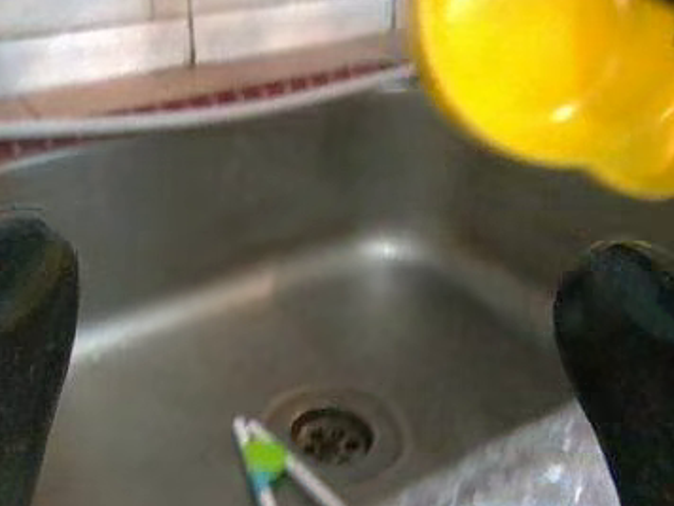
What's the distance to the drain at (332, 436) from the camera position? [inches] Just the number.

18.3

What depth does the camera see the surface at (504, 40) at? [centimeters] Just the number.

28.8

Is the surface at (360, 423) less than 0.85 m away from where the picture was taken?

yes

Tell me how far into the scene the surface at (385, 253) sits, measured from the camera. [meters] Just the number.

0.610

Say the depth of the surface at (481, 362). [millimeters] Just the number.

530

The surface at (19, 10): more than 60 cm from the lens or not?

no

